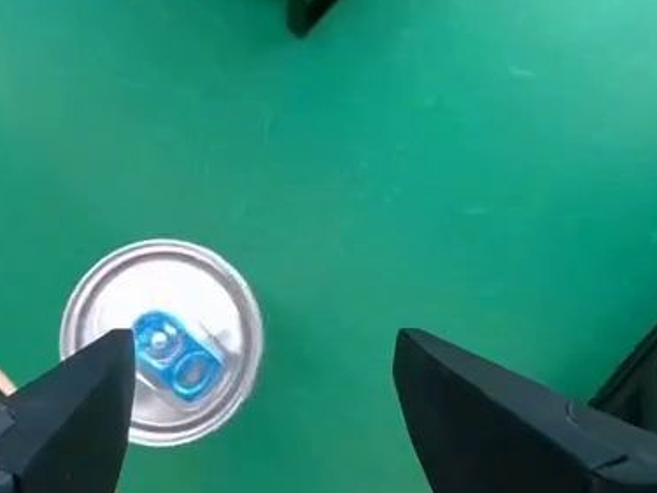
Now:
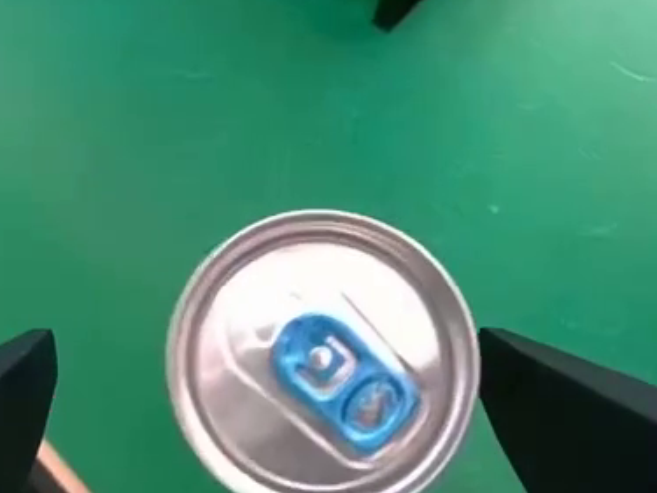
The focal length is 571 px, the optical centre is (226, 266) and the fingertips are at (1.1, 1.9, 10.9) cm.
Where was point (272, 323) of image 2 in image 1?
[127, 311]
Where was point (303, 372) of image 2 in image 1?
[148, 349]
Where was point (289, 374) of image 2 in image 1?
[137, 346]
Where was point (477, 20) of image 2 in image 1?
[379, 23]
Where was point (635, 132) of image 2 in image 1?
[515, 122]
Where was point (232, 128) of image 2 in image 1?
[165, 128]
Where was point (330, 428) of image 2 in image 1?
[165, 380]
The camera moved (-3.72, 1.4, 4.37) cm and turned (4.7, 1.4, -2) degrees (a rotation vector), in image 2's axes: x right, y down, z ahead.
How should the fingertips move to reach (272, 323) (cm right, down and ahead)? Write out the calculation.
Match in image 1: (127, 311)
Lens distortion: small
With the camera's turn undone = (127, 311) rotated by (-4.7, -1.4, 2) degrees = (109, 355)
Parallax in x = 109 - 272 = -163 px
Pixels from centre = 109 - 226 = -117 px
Depth = (focal length * move right - pixels from centre * move ahead) / parallax = (571 * (-3.72) - (-117) * 4.37) / (-163) = (-2124.12 - (-511.29)) / (-163) = -1612.83 / (-163) = 9.9 cm
Right of the camera = (x - centre x) * depth / focal length = (272 - 226) * 9.9 / 571 = 0.8 cm
Down from the camera = (y - centre y) * depth / focal length = (323 - 266) * 9.9 / 571 = 1.0 cm
From the fingertips = (right, down, depth) - fingertips = (0.8, 1.0, 9.9) - (1.1, 1.9, 10.9) = (-0.3, -0.9, -1.0) cm
If I closed now, would that point be between the fingertips? maybe
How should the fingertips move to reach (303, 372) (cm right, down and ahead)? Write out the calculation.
Match in image 1: (148, 349)
Lens distortion: small
With the camera's turn undone = (148, 349) rotated by (-4.7, -1.4, 2) degrees = (129, 395)
Parallax in x = 129 - 303 = -174 px
Pixels from centre = 129 - 226 = -97 px
Depth = (focal length * move right - pixels from centre * move ahead) / parallax = (571 * (-3.72) - (-97) * 4.37) / (-174) = (-2124.12 - (-423.89)) / (-174) = -1700.23 / (-174) = 9.8 cm
Right of the camera = (x - centre x) * depth / focal length = (303 - 226) * 9.8 / 571 = 1.3 cm
Down from the camera = (y - centre y) * depth / focal length = (372 - 266) * 9.8 / 571 = 1.8 cm
From the fingertips = (right, down, depth) - fingertips = (1.3, 1.8, 9.8) - (1.1, 1.9, 10.9) = (0.2, -0.1, -1.1) cm
If I closed now, would that point be between the fingertips? yes
